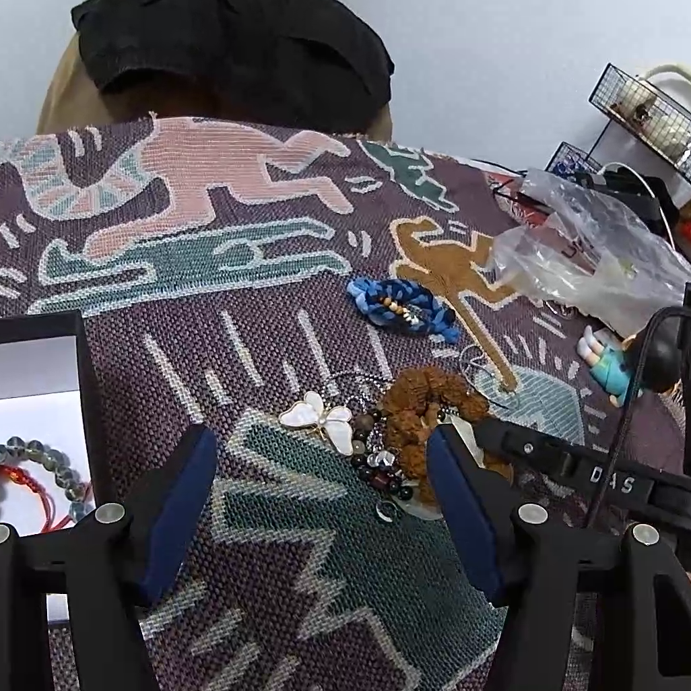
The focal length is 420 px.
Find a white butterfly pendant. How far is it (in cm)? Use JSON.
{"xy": [309, 412], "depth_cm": 21.1}
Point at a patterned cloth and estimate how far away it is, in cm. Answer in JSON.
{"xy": [205, 248], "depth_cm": 27.6}
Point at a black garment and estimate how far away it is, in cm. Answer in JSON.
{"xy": [283, 53], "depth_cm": 48.4}
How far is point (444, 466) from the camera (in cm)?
9.0
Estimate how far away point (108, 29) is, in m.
0.360
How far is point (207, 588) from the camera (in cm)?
14.5
